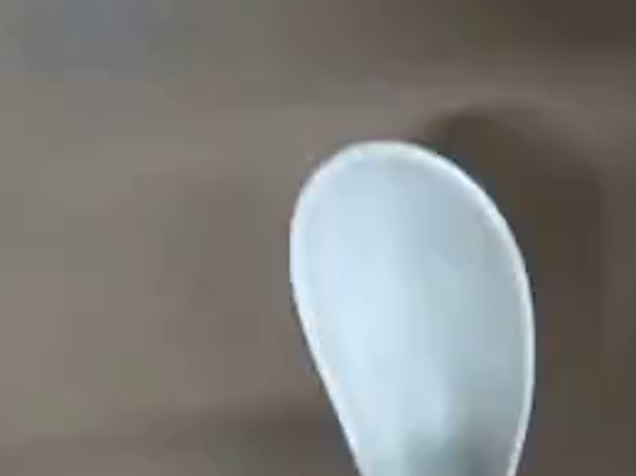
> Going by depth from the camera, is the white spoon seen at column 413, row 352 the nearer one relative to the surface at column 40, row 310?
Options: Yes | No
Yes
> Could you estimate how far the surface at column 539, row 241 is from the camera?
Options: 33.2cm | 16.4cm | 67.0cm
16.4cm
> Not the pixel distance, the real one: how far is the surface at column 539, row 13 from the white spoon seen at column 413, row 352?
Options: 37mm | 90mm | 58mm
58mm
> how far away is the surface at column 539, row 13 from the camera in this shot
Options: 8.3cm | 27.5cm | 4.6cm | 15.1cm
15.1cm
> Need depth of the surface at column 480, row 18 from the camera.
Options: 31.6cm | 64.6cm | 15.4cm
15.4cm
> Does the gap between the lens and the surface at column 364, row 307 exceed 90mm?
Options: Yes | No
Yes
